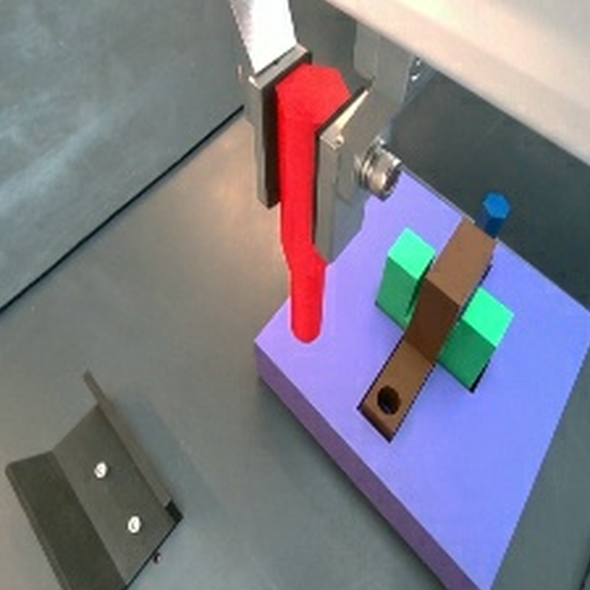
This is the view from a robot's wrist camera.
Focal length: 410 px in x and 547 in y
Q1. camera distance: point (397, 289) less than point (368, 161)? Return a boolean.
A1. False

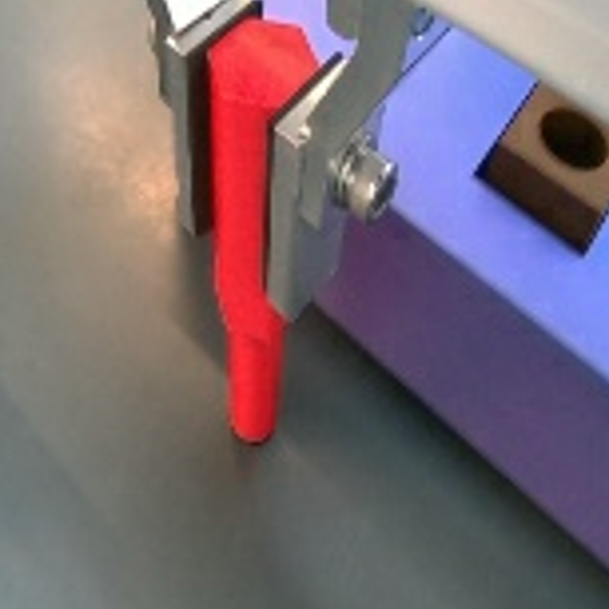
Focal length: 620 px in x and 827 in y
Q2. camera distance: point (435, 145) less than point (165, 33)? Return a boolean.
A2. False

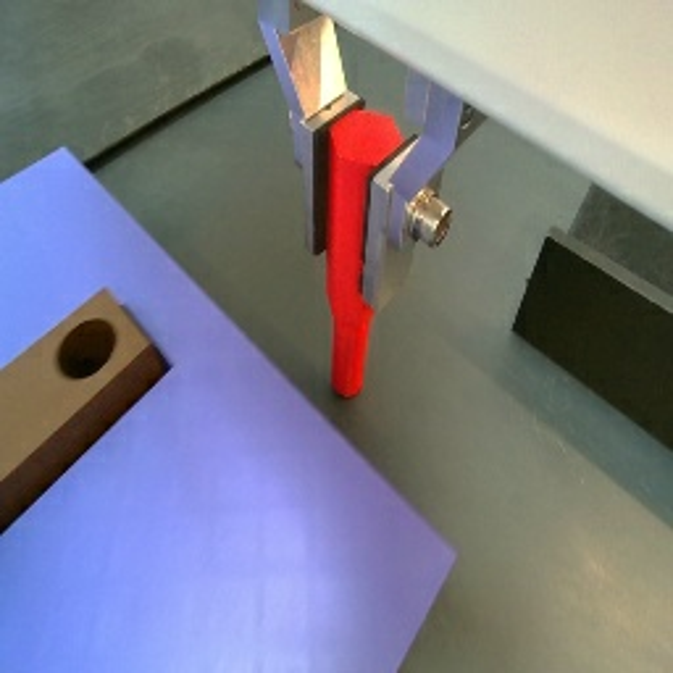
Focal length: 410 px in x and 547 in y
Q3. camera distance: point (140, 282) less than point (356, 571)? Return a boolean.
A3. False

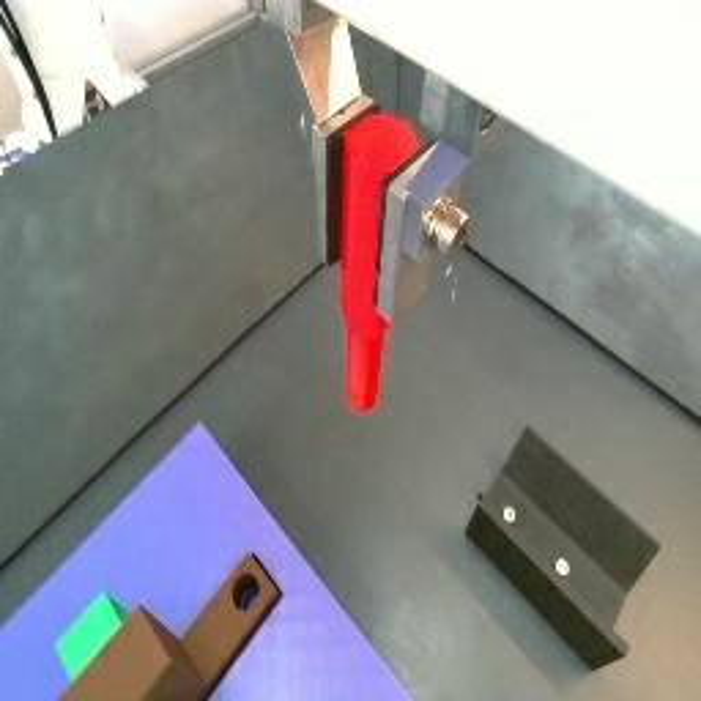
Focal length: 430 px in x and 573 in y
Q4. camera distance: point (45, 642) less than point (61, 26)? Return a boolean.
A4. True

